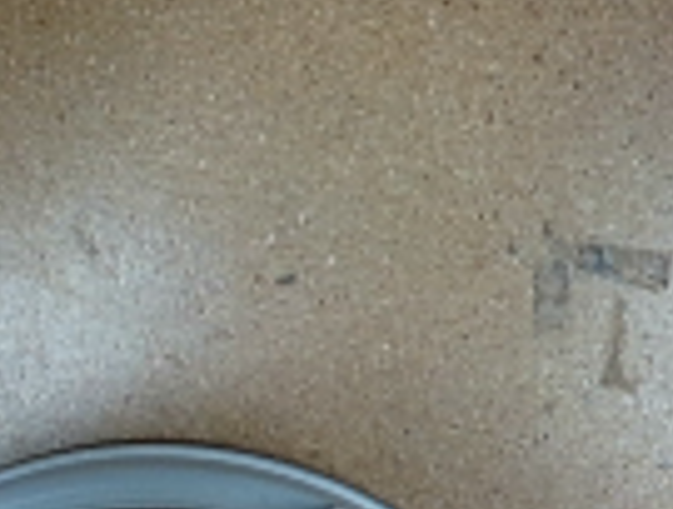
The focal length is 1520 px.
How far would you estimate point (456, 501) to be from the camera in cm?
51.2

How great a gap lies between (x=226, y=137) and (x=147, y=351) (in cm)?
7.7

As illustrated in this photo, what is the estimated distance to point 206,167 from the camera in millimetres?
511

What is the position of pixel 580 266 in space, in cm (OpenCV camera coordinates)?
(8.1, 0.4, 50.7)

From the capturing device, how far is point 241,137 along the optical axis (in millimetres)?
510

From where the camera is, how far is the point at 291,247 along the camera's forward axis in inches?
20.10

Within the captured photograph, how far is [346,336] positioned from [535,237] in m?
0.072

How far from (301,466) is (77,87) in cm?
14.7

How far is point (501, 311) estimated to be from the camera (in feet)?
1.670

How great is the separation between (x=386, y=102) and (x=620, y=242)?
9.1cm

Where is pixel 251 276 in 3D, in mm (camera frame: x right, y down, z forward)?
(-28, 7, 512)

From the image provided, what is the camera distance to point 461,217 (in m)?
0.508

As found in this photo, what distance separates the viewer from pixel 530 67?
1.655 feet

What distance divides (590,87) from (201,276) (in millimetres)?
145

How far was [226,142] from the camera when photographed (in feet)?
1.673

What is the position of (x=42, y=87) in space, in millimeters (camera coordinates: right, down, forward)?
(-99, -56, 512)

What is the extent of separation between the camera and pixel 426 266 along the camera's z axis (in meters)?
0.509
